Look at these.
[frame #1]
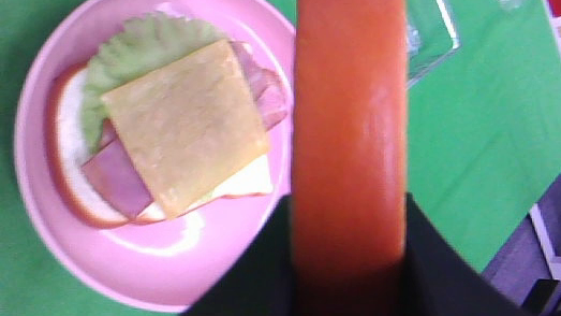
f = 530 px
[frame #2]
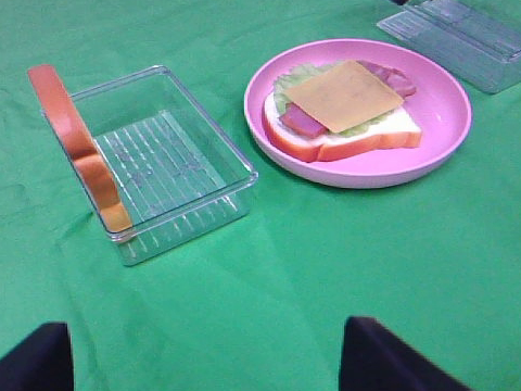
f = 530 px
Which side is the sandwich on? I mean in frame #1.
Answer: left
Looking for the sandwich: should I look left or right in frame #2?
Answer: right
